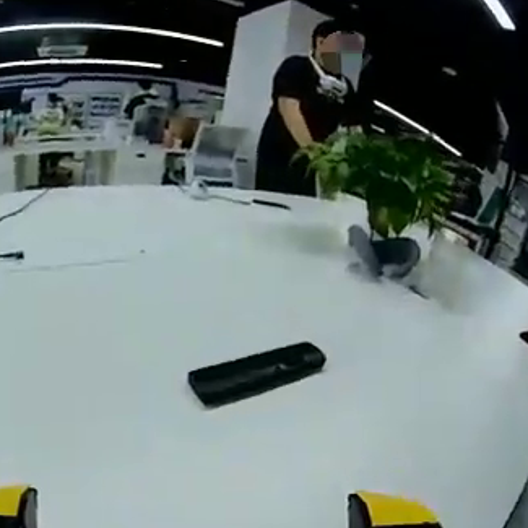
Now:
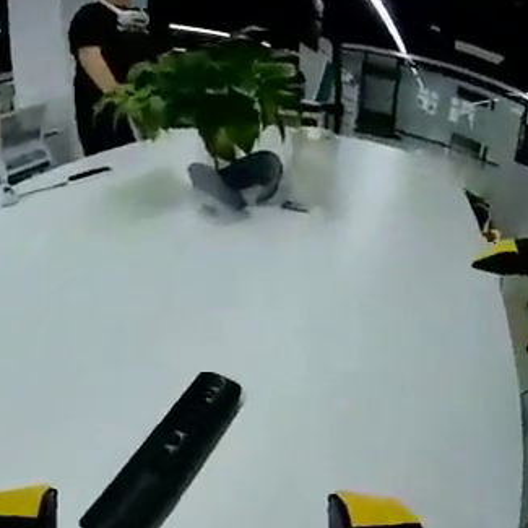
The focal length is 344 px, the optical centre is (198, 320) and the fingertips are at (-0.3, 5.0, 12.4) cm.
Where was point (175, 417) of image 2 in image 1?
[279, 354]
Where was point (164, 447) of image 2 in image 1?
[264, 365]
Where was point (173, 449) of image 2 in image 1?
[269, 368]
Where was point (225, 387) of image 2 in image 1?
[317, 356]
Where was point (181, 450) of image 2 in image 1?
[272, 374]
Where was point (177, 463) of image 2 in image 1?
[268, 376]
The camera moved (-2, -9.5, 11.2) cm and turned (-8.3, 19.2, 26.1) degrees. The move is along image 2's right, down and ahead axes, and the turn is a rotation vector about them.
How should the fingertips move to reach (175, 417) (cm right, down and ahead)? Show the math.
Match in image 1: (279, 354)
Lens distortion: small
Without the rotation = (279, 354) rotated by (8.3, -19.2, -26.1) degrees = (161, 293)
Shift in y = 293 − 417 = -124 px
Pixels from centre = 293 − 320 = -27 px
Depth = (focal length × move down − pixels from centre × move ahead) / shift = (344 × (-9.5) − (-27) × 11.2) / (-124) = (-3268 − (-302.4)) / (-124) = -2965.6 / (-124) = 23.9 cm
Right of the camera ≈ -1.7 cm
Down from the camera ≈ 6.9 cm
From the fingertips = (right, down, depth) − fingertips = (-1.7, 6.9, 23.9) − (-0.3, 5.0, 12.4) = (-1.4, 1.9, 11.5) cm
Between the fingers? no
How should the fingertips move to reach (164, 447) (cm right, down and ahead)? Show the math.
Match in image 1: (264, 365)
Lens distortion: small
Without the rotation = (264, 365) rotated by (8.3, -19.2, -26.1) degrees = (153, 309)
Shift in y = 309 − 447 = -138 px
Pixels from centre = 309 − 320 = -11 px
Depth = (focal length × move down − pixels from centre × move ahead) / shift = (344 × (-9.5) − (-11) × 11.2) / (-138) = (-3268 − (-123.2)) / (-138) = -3144.8 / (-138) = 22.8 cm
Right of the camera ≈ -2.4 cm
Down from the camera ≈ 8.8 cm
From the fingertips = (right, down, depth) − fingertips = (-2.4, 8.8, 22.8) − (-0.3, 5.0, 12.4) = (-2.1, 3.8, 10.4) cm
Between the fingers? no
